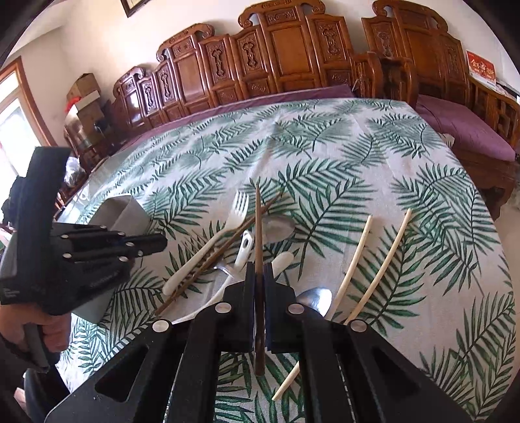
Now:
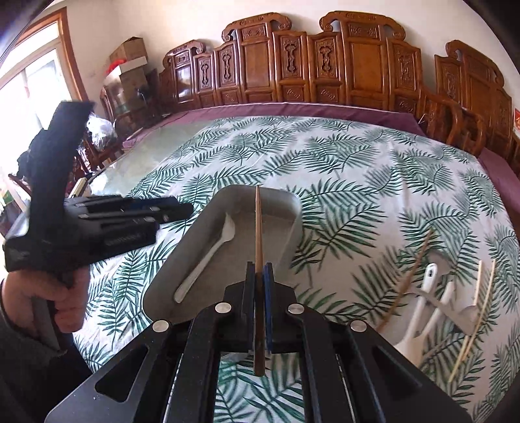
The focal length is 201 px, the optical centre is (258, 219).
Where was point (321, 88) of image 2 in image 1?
[251, 83]
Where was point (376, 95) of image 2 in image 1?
[305, 75]
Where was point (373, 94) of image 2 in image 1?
[302, 75]
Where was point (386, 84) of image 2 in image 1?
[314, 61]
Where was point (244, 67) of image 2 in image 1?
[180, 82]
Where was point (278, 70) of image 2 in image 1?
[209, 77]
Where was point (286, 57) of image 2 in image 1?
[214, 62]
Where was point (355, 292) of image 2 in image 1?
[167, 269]
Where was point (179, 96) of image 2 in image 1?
[132, 122]
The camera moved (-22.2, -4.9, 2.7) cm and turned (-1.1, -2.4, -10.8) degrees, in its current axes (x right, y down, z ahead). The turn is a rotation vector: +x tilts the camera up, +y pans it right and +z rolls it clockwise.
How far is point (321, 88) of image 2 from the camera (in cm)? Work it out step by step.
Match in image 1: (251, 83)
Lens distortion: too large to triangulate
Depth by eye ~ 97.0 cm
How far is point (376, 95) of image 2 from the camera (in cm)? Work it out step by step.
Match in image 1: (305, 75)
Lens distortion: too large to triangulate
Depth by eye ~ 83.6 cm
